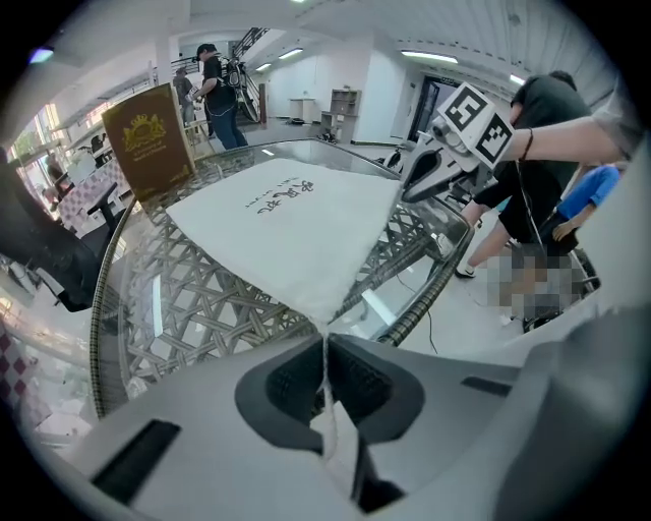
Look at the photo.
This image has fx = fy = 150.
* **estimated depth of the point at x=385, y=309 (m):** 0.133
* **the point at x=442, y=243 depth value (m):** 0.206
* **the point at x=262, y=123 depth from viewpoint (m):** 3.643
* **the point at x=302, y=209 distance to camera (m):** 0.167
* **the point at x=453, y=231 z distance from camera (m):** 0.230
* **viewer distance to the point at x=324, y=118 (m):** 3.133
